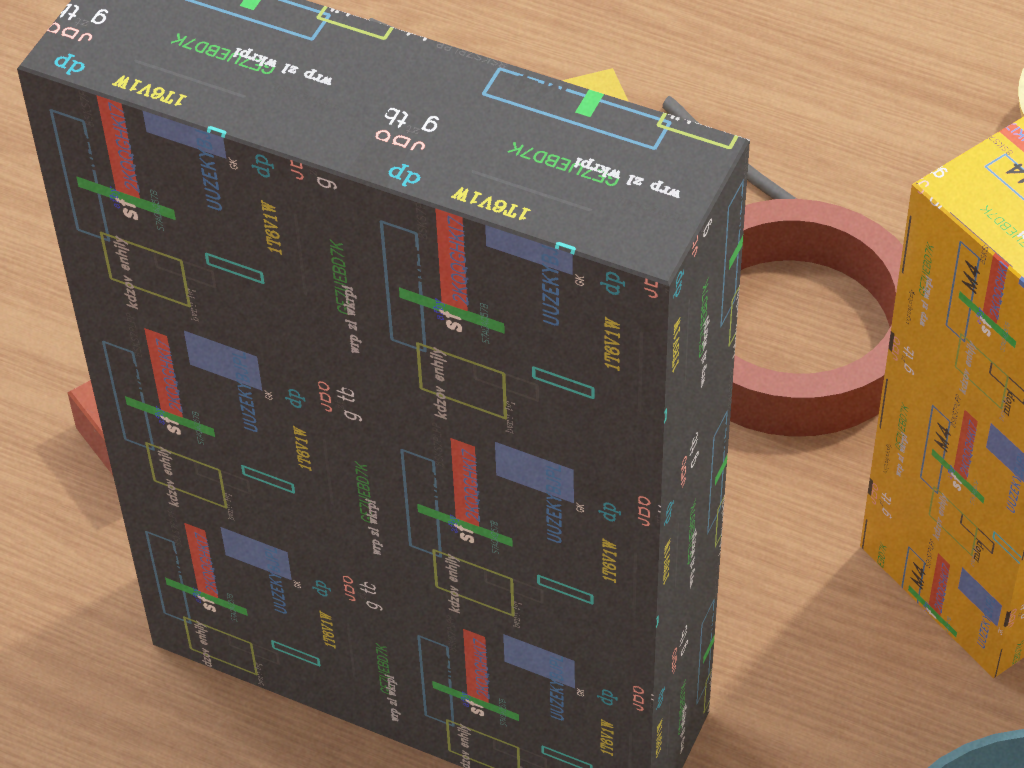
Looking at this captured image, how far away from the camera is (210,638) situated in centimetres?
93.3

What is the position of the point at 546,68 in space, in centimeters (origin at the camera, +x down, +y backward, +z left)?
(-13.3, -113.0, -1.5)

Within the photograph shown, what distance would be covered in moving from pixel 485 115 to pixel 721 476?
0.16 metres

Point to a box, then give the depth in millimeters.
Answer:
[403, 369], 754 millimeters

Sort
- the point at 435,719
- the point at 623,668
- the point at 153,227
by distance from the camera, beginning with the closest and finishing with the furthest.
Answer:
the point at 153,227, the point at 623,668, the point at 435,719

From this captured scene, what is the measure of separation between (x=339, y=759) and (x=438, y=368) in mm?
228

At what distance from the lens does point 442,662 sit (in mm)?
873

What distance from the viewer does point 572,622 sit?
818 mm

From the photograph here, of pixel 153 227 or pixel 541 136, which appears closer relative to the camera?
pixel 541 136

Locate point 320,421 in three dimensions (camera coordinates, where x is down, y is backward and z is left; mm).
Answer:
(11, -794, 57)

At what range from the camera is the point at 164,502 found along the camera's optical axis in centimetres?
87.3

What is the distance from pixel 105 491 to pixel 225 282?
258mm

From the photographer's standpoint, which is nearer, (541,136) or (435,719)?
(541,136)

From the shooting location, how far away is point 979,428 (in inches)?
33.90

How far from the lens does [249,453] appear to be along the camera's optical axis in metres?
0.83

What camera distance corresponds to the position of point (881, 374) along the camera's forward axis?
0.99 meters

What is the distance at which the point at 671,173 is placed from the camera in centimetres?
69.7

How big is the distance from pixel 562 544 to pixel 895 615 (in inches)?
8.39
